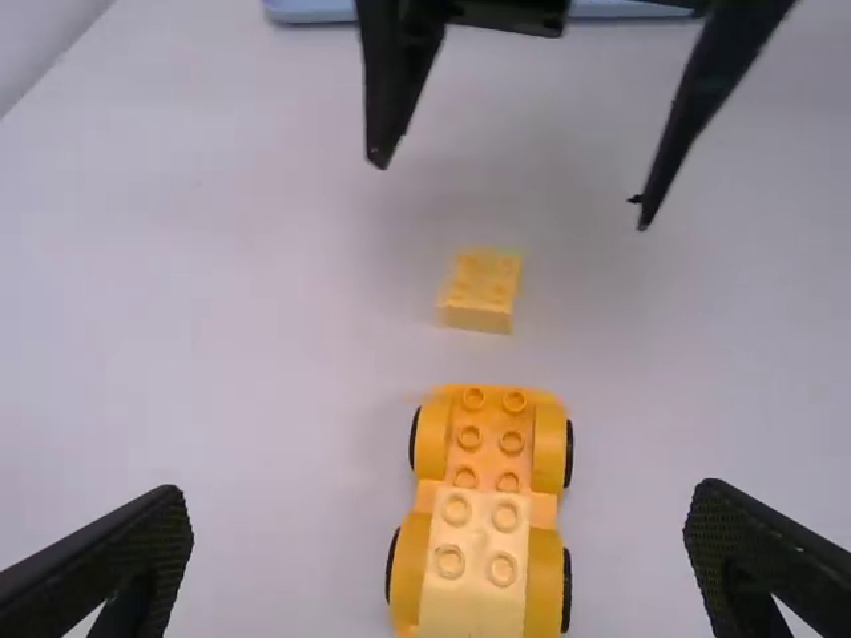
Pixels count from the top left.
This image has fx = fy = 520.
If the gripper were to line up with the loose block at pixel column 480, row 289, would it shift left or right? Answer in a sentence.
From the hand's current position, the loose block at pixel column 480, row 289 is to the right.
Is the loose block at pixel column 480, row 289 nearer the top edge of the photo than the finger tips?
Yes.
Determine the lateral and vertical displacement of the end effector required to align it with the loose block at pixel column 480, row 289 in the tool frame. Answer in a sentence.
In the end effector's frame, pointing the fingers straight at the loose block at pixel column 480, row 289 calls for a shift of 0.020 m to the right and 0.022 m down.
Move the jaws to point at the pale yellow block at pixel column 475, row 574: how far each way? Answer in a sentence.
Relative to where the gripper currently aims, the pale yellow block at pixel column 475, row 574 lies 0.011 m to the right and 0.067 m down.
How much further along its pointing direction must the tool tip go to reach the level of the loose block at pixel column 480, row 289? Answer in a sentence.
In the gripper's forward direction, the gap from the tips to the loose block at pixel column 480, row 289 measures 0.161 m.
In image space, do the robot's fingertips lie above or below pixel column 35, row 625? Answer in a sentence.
In the 2D image, the robot's fingertips are above pixel column 35, row 625.
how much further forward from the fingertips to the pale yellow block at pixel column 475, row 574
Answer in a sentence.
Along the tool axis, the pale yellow block at pixel column 475, row 574 sits beyond the tool tip by 0.039 m.
